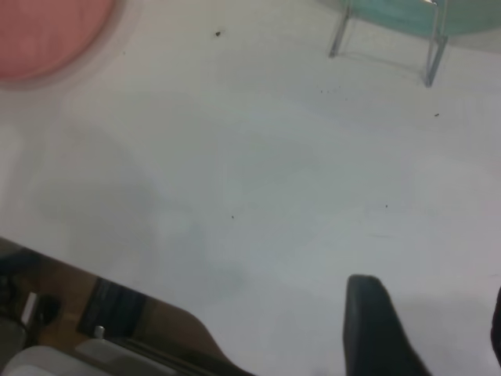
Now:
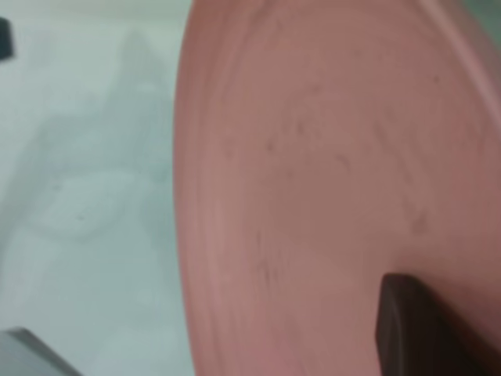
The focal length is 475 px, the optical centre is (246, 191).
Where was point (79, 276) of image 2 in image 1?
out of view
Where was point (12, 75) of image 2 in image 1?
out of view
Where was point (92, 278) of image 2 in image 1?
out of view
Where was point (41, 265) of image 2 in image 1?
out of view
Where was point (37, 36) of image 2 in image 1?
out of view
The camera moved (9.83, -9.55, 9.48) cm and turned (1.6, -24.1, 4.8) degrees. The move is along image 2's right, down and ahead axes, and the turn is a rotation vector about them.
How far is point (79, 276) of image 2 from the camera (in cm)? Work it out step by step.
Match in image 1: out of view, so can't triangulate
Depth by eye ≈ 45.0 cm
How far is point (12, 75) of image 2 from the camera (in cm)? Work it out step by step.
Match in image 1: out of view, so can't triangulate
Depth by eye ≈ 60.2 cm
